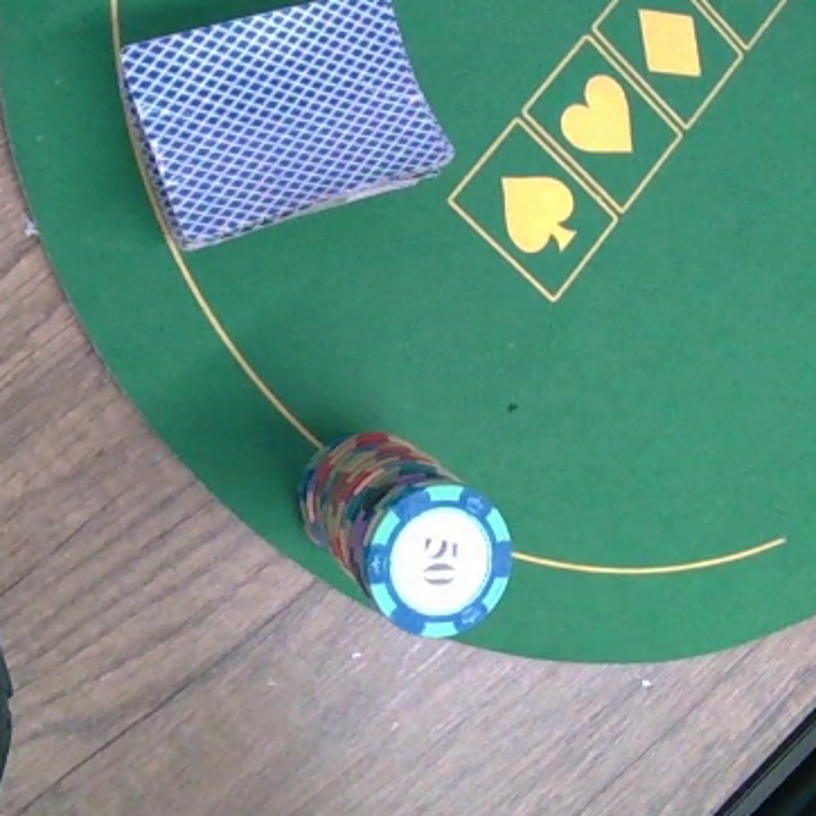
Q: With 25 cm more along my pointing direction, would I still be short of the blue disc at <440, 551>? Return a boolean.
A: False
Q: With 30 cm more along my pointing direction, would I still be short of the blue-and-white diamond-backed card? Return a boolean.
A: False
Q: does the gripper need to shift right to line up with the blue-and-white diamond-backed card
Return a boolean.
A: False
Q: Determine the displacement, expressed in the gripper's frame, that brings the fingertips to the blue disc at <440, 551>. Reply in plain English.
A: It's 0.8 cm right, 7.1 cm down and 11.3 cm forward.
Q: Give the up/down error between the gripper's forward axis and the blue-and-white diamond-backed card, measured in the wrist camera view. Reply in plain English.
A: Jog 2.4 cm up.
